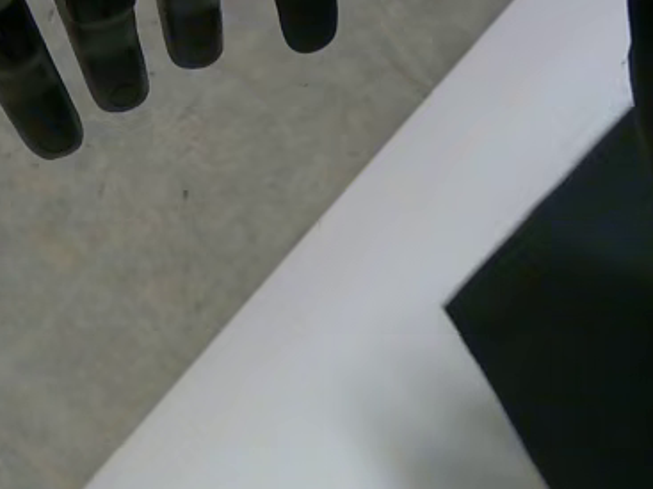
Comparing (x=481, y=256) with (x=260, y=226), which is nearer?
(x=481, y=256)

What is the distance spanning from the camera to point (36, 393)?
1.916 feet

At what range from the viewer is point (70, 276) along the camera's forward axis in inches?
22.56

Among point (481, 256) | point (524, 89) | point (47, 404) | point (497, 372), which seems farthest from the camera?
point (47, 404)

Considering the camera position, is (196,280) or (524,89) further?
(196,280)

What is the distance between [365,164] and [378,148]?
17 mm

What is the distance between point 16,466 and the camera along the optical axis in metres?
0.591

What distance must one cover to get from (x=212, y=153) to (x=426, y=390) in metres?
0.333

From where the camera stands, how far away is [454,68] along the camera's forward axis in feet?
2.033

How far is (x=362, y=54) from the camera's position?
599 mm

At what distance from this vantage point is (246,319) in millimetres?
583

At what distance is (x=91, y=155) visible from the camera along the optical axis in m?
0.560

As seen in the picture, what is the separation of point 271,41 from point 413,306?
0.294 m

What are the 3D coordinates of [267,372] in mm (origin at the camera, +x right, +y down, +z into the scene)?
(-40, 88, 471)

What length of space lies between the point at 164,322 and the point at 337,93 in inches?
9.62

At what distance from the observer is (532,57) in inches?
19.43

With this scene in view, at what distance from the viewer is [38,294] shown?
56.9 cm

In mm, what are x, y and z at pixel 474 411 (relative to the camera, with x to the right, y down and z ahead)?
(61, 69, 281)

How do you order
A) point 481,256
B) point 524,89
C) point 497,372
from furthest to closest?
point 524,89 → point 481,256 → point 497,372

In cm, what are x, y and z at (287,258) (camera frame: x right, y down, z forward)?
(-3.4, 1.3, 60.7)

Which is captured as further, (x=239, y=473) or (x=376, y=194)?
(x=376, y=194)

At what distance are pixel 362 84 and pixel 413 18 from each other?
69 millimetres

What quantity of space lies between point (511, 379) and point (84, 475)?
0.467 m
